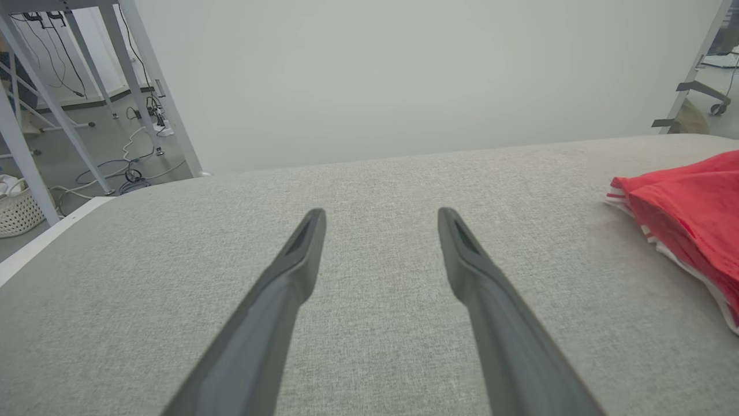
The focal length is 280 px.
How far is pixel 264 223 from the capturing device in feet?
0.96

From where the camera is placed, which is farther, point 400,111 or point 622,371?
point 400,111

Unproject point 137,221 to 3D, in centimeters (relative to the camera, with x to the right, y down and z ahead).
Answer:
(-27.3, 2.8, 32.2)

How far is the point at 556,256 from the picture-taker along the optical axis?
0.761ft

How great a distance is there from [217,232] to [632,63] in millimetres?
874

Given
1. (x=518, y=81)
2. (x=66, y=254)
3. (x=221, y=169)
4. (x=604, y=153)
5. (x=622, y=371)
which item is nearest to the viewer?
(x=622, y=371)

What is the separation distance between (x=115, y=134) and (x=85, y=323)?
207.9 centimetres

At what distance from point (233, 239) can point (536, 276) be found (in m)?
0.27

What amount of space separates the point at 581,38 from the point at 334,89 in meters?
0.52

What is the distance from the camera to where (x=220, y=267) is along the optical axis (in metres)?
0.25

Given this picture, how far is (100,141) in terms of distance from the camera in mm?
1637

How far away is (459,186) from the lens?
33.0 centimetres

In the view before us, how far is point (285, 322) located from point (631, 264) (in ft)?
0.92

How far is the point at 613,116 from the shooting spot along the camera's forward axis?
67.2 cm

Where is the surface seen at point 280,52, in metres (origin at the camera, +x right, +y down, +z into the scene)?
(-0.173, -0.282, 0.539)

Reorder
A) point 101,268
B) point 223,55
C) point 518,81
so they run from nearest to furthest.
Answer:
1. point 101,268
2. point 223,55
3. point 518,81

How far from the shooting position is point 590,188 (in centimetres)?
31.1

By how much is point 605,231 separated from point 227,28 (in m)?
0.65

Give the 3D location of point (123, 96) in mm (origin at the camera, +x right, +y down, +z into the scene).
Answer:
(-2118, -871, 2335)

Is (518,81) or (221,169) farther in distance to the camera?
(221,169)

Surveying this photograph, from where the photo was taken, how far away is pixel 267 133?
2.066ft

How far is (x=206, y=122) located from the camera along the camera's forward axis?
608 millimetres

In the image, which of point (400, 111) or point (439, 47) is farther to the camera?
point (400, 111)
